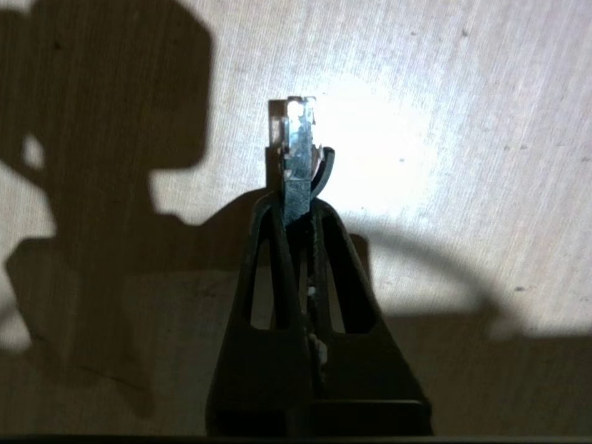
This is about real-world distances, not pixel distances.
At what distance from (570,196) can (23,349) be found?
0.191 meters

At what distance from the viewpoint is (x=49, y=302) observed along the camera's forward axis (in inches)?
5.11

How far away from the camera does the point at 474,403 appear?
6.29 inches

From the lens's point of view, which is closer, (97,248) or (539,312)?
(97,248)

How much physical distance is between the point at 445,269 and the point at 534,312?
0.038m

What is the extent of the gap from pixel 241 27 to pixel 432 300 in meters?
0.109

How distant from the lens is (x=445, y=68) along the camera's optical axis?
4.96 inches

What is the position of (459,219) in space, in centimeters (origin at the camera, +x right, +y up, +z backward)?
(5.4, 0.1, -14.0)

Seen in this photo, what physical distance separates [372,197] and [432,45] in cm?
4.8

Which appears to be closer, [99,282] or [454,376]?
[99,282]

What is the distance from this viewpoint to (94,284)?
0.130 m

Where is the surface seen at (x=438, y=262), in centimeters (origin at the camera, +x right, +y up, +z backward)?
(4.8, -1.4, -14.4)

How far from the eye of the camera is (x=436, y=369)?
0.155m

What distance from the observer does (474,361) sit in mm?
155

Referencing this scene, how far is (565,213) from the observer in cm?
14.0

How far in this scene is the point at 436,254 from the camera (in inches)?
5.64
